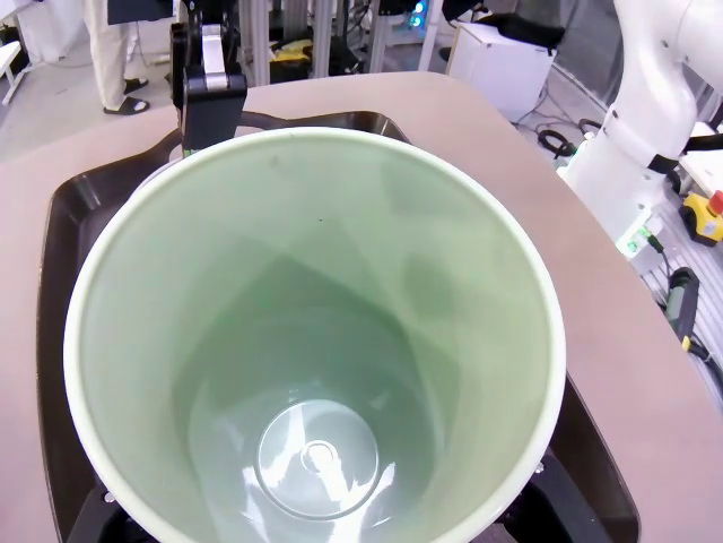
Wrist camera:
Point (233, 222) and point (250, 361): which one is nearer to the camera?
point (233, 222)
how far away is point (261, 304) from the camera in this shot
about 14.8 centimeters
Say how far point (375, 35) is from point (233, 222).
about 187.4 centimeters
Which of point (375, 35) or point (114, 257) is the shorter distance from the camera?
point (114, 257)
